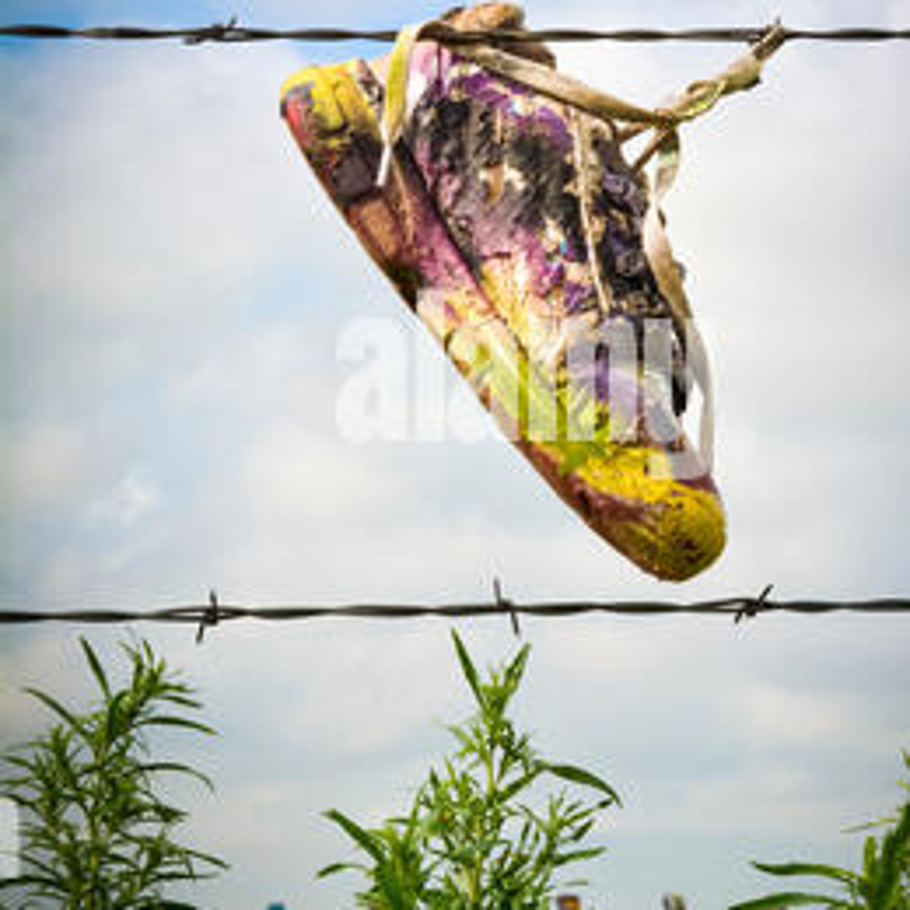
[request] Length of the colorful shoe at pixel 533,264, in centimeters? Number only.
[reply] 26.5
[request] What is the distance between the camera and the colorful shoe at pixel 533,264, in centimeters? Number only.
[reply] 106.6
